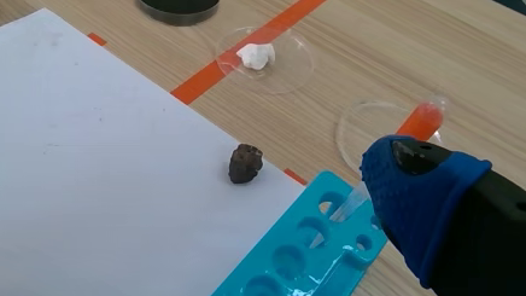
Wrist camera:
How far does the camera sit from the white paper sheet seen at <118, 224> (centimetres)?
31.5
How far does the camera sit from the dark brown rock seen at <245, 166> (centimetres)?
33.6
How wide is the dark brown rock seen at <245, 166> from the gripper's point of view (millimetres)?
24
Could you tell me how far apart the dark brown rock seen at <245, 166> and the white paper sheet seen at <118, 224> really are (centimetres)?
9.6
